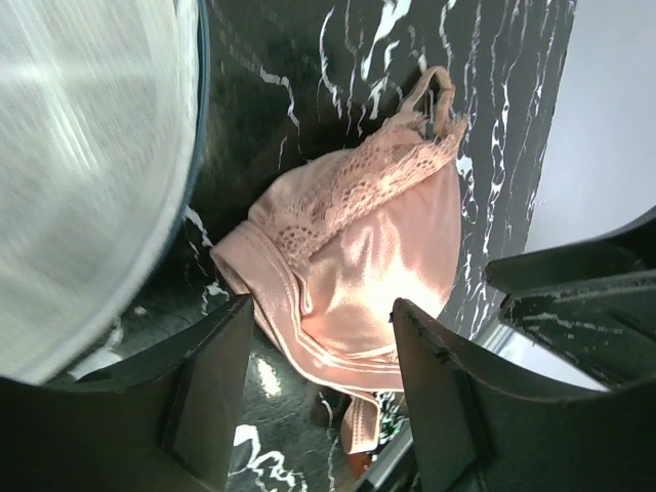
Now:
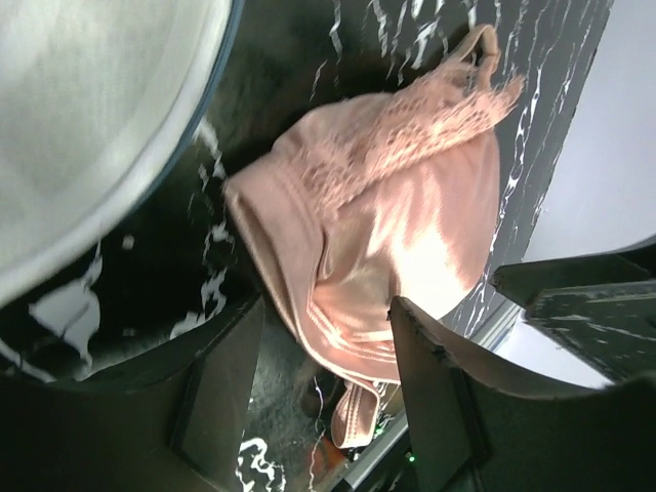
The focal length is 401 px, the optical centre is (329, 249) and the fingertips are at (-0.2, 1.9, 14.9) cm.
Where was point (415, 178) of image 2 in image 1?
[373, 223]
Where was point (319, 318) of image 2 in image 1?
[309, 344]
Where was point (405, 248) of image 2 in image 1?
[374, 280]
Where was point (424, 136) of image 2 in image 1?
[375, 190]
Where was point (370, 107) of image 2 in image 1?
[329, 167]
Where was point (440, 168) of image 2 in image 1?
[395, 211]
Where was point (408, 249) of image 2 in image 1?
[377, 280]
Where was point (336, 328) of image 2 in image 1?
[327, 351]
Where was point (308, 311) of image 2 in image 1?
[297, 340]
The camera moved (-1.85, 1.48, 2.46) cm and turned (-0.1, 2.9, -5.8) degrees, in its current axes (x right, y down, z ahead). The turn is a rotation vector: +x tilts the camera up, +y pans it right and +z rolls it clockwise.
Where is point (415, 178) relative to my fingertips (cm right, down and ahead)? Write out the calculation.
Same point in image 1: (373, 223)
Lens distortion: small
Without the rotation = (373, 223) rotated by (0.1, -2.9, 5.8) degrees = (355, 226)
Disparity in x = 355 - 415 = -60 px
Pixels from centre = 355 - 329 = 26 px
Depth = (focal length · move right - pixels from centre · move ahead) / disparity = (401 · (-1.85) - 26 · 2.46) / (-60) = (-741.85 - 63.96) / (-60) = -805.81 / (-60) = 13.4 cm
Right of the camera = (x - centre x) · depth / focal length = (415 - 329) · 13.4 / 401 = 2.9 cm
Down from the camera = (y - centre y) · depth / focal length = (178 - 249) · 13.4 / 401 = -2.4 cm
From the fingertips = (right, down, depth) - fingertips = (2.9, -2.4, 13.4) - (-0.2, 1.9, 14.9) = (3.1, -4.3, -1.5) cm
Between the fingers? no
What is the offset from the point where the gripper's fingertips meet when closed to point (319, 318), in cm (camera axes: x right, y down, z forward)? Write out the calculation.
Same point in image 1: (309, 344)
Lens distortion: small
Without the rotation = (309, 344) rotated by (0.1, -2.9, 5.8) degrees = (279, 340)
Disparity in x = 279 - 319 = -40 px
Pixels from centre = 279 - 329 = -50 px
Depth = (focal length · move right - pixels from centre · move ahead) / disparity = (401 · (-1.85) - (-50) · 2.46) / (-40) = (-741.85 - (-123)) / (-40) = -618.85 / (-40) = 15.5 cm
Right of the camera = (x - centre x) · depth / focal length = (319 - 329) · 15.5 / 401 = -0.4 cm
Down from the camera = (y - centre y) · depth / focal length = (318 - 249) · 15.5 / 401 = 2.7 cm
From the fingertips = (right, down, depth) - fingertips = (-0.4, 2.7, 15.5) - (-0.2, 1.9, 14.9) = (-0.2, 0.8, 0.6) cm
Between the fingers? yes
